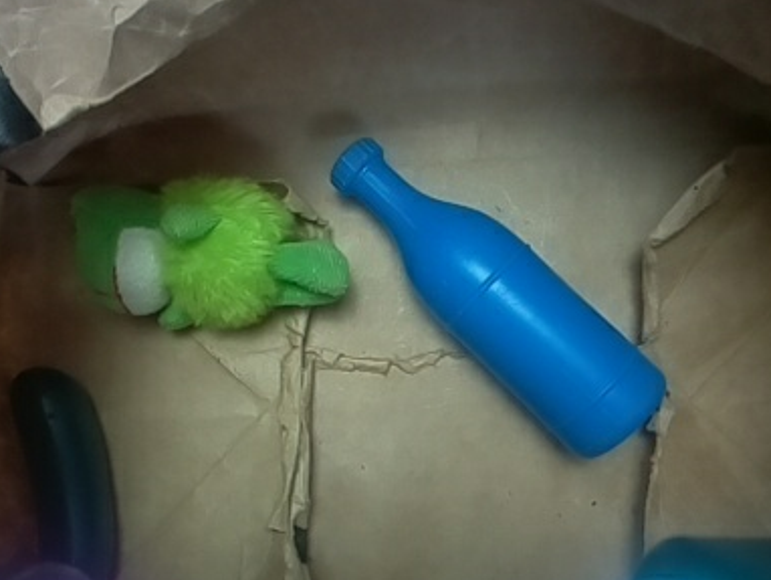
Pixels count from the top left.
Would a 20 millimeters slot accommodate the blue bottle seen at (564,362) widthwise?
No.

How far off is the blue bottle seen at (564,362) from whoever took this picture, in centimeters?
17.7 centimeters or so.

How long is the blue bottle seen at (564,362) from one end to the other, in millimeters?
Roughly 114 millimeters.

